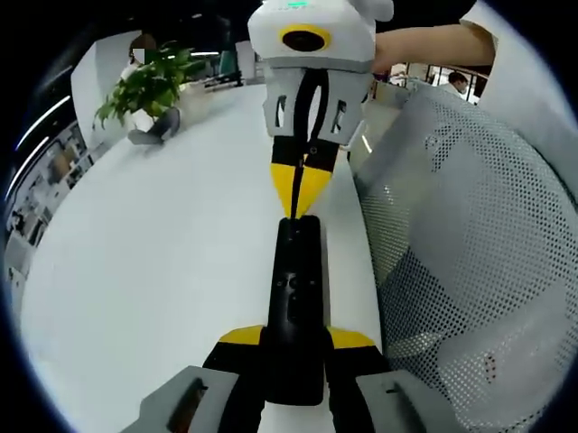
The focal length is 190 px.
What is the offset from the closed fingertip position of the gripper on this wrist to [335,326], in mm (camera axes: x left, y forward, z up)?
(-29, 2, -18)

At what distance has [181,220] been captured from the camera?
197 millimetres

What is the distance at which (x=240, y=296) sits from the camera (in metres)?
0.142

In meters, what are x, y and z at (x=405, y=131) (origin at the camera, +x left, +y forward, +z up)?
(-0.124, 0.173, 0.118)

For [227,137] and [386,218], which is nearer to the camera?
[386,218]

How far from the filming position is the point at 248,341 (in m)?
0.082

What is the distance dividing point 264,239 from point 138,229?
0.183 m

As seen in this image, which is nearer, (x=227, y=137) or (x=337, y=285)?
(x=337, y=285)

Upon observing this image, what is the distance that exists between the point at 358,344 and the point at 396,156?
7.82 inches

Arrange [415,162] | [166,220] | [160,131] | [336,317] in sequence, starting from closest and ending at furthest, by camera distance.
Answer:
[336,317] → [415,162] → [166,220] → [160,131]

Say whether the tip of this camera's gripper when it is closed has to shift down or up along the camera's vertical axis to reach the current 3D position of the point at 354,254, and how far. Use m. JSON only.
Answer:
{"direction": "up", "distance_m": 0.031}

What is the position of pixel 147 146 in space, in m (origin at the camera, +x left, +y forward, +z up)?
(0.466, 0.404, 0.266)

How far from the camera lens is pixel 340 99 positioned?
0.370 ft

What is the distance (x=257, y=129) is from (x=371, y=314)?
1.318ft

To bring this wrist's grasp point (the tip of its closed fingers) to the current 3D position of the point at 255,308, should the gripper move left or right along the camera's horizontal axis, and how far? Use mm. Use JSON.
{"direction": "left", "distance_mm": 31}

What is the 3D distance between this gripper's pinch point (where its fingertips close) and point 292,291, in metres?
0.011

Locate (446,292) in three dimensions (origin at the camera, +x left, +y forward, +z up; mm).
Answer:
(-117, 112, -48)

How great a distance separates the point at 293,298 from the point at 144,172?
1.321 feet

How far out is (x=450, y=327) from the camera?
3.85 inches

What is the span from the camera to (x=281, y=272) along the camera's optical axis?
5.28 inches

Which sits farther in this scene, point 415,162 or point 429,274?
point 415,162

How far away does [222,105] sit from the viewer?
62.4 cm

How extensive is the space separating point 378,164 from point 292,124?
0.444ft

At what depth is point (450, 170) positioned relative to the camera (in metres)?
0.125

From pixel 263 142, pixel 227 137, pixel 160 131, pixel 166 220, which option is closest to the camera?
pixel 166 220

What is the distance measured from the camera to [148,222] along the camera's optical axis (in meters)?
0.197

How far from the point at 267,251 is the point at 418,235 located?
0.140 m
